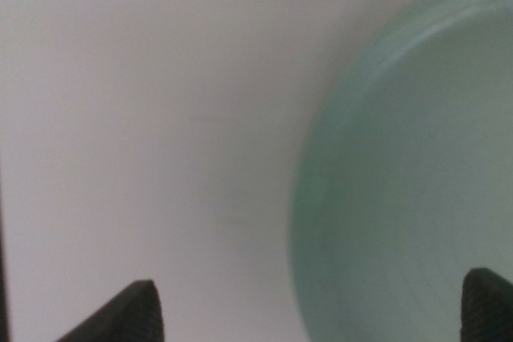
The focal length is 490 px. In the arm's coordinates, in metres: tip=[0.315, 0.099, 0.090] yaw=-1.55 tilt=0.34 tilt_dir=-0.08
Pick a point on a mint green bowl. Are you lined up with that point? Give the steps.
Mint green bowl: at (474, 165)
Spot straight below the gripper: (307, 258)
Offset right in the image: about 0.064 m
Offset up in the image: about 0.032 m
Image right, in the arm's axes = (cos(yaw), sin(yaw)) = (cos(-1.55), sin(-1.55)) = (0.021, -1.000)
Image up, in the arm's axes = (-sin(yaw), cos(yaw)) = (1.000, 0.021)
Move = offset right * image right + offset up * image up = 0.064 * (0.021, -1.000) + 0.032 * (1.000, 0.021) = (0.033, -0.063) m
Goal = tip + move = (0.315, 0.099) + (0.033, -0.063) = (0.348, 0.036) m
Distance to move = sqrt(0.033^2 + (-0.063)^2) = 0.071 m
Lined up (within 0.02 m)? 0.071 >= 0.02, so no
